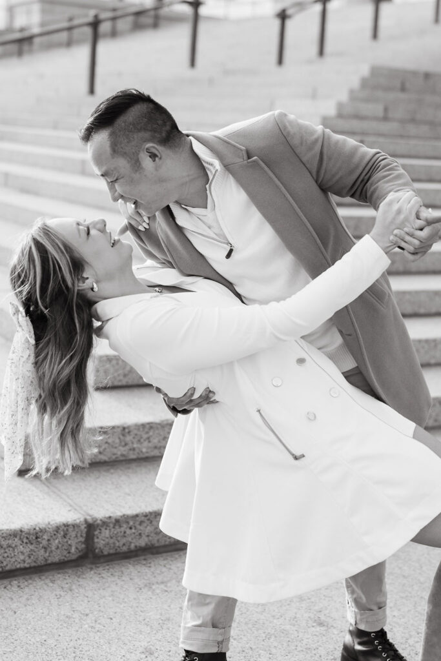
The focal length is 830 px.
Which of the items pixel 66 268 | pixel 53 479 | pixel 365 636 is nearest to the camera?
pixel 66 268

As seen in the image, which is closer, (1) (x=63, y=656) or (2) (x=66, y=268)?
(2) (x=66, y=268)

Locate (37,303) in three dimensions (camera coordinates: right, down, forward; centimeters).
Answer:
(-49, -7, 222)

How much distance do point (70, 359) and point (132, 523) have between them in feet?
4.28

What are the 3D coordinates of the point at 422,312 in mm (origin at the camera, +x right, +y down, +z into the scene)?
(1294, -118, 5344)

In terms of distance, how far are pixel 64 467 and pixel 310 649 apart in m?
1.12

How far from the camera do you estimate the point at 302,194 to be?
7.81ft

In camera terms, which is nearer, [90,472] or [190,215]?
[190,215]

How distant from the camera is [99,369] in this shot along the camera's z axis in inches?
158

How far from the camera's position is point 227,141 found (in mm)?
2395

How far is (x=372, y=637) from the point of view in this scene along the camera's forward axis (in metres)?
2.64

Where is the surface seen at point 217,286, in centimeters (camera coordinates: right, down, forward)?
(-1, -12, 235)

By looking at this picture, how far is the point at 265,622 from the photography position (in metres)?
3.03

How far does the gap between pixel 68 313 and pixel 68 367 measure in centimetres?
15

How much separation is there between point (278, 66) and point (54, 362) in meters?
8.19

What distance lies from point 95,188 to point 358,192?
4.14m

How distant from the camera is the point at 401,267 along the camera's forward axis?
5613 millimetres

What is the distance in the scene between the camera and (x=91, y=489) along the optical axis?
11.5ft

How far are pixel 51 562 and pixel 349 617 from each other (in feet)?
3.93

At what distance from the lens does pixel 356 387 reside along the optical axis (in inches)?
95.1

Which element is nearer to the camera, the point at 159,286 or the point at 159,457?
the point at 159,286

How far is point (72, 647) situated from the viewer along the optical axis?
108 inches

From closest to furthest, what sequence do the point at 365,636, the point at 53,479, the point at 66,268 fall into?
the point at 66,268, the point at 365,636, the point at 53,479
